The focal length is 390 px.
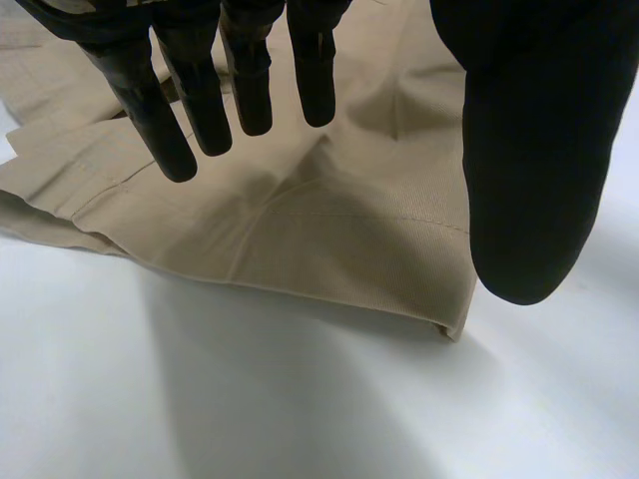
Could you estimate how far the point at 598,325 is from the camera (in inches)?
5.52

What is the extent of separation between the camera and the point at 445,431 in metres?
0.124

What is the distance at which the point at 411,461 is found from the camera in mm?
120

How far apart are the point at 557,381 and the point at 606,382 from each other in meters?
0.015

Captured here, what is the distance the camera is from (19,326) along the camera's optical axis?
16.5 centimetres

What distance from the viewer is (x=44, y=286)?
0.177 metres

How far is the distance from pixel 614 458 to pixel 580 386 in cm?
2.1

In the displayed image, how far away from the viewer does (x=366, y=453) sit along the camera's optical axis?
4.81 inches

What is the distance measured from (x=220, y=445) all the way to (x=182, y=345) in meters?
0.041

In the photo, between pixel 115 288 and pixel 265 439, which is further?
pixel 115 288

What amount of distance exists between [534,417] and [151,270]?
0.523 ft

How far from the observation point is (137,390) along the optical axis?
0.142 metres

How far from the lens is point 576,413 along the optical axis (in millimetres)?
124

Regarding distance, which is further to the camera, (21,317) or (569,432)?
(21,317)

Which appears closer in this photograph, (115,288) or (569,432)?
(569,432)

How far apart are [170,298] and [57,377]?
0.049 metres

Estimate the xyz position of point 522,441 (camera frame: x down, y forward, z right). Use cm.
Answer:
(6.2, 12.0, 6.3)

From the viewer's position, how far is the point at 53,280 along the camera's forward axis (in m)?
0.179

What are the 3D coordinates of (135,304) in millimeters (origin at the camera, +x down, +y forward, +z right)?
(26, 166, -79)

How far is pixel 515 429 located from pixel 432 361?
3.2 cm

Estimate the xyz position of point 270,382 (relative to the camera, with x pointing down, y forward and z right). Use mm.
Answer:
(50, 139, -18)
